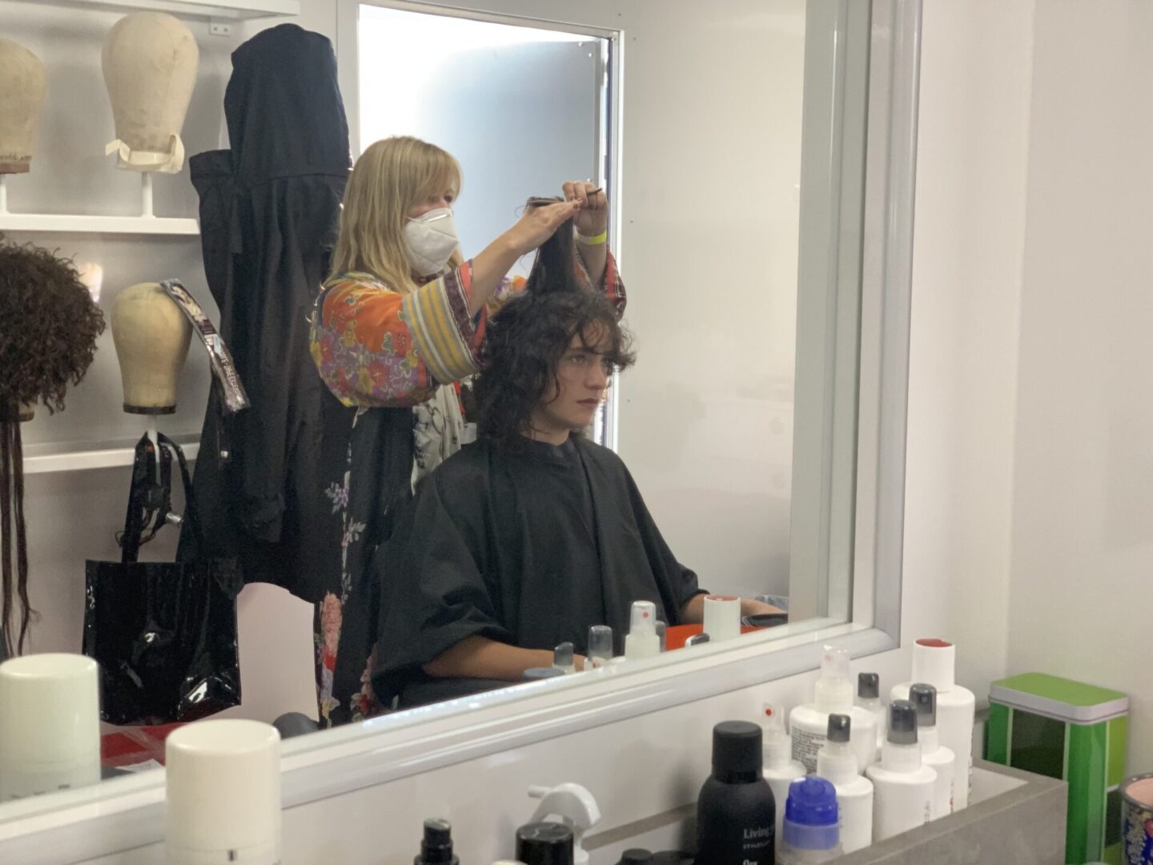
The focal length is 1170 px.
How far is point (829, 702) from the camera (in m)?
0.922
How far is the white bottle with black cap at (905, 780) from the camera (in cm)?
88.2
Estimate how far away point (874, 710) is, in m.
0.940
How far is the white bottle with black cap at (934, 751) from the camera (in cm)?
91.4
